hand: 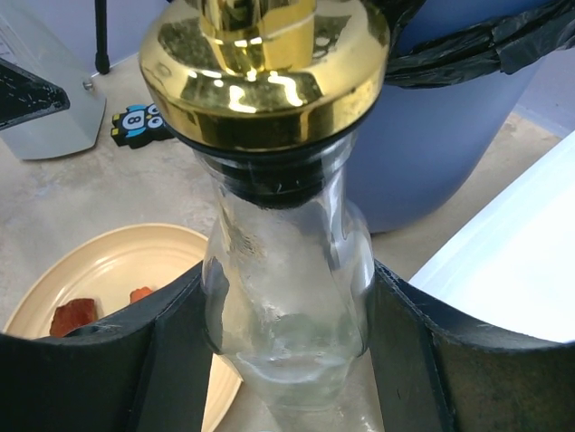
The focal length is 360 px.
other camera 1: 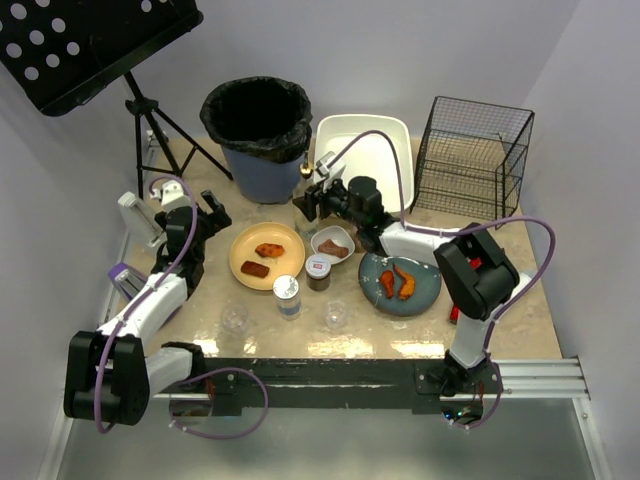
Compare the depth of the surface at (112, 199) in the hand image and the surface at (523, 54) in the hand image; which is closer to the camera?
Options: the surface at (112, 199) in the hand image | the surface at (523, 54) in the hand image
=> the surface at (523, 54) in the hand image
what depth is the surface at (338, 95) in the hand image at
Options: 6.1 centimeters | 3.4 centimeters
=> 6.1 centimeters
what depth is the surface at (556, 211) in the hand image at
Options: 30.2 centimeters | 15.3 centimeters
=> 30.2 centimeters
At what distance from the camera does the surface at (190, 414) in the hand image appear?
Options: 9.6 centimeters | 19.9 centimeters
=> 9.6 centimeters
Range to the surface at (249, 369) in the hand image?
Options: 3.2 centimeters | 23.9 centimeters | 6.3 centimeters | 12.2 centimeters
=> 12.2 centimeters
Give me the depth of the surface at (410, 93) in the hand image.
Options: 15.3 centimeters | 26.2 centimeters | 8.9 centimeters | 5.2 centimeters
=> 15.3 centimeters
